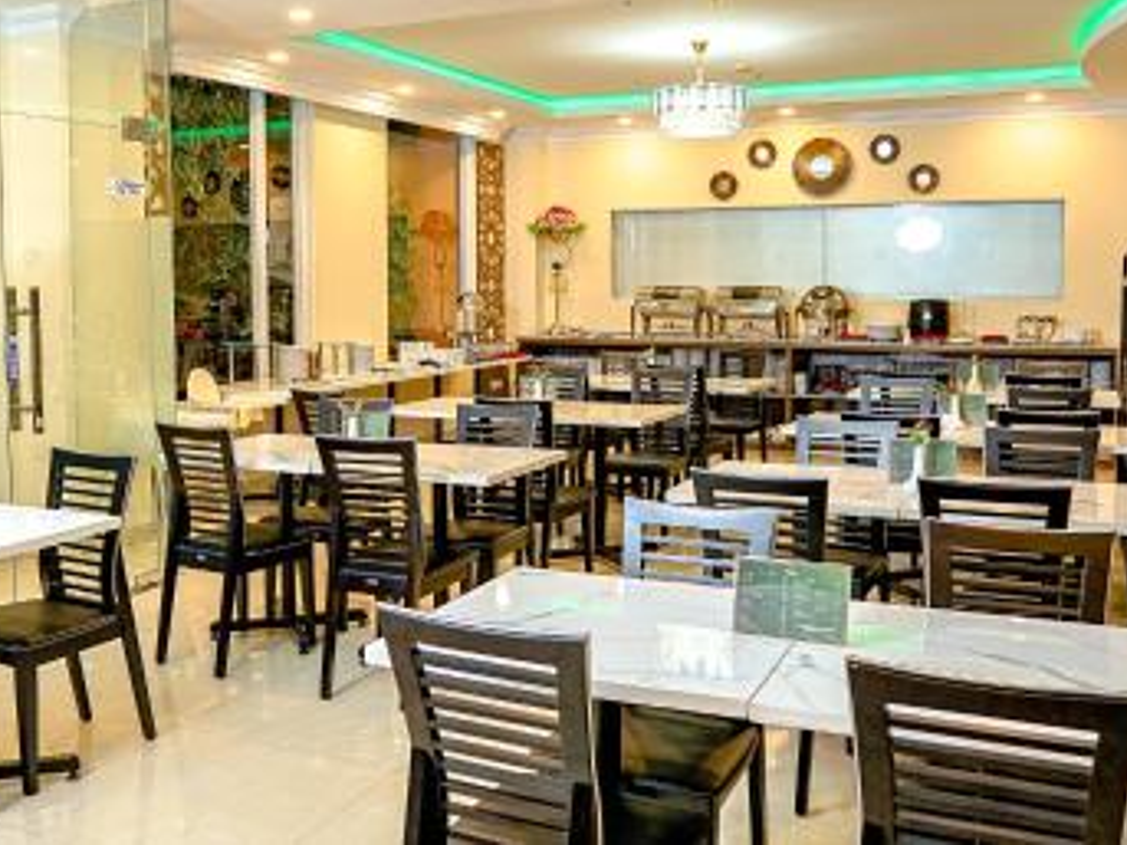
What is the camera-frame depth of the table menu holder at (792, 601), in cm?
263.1
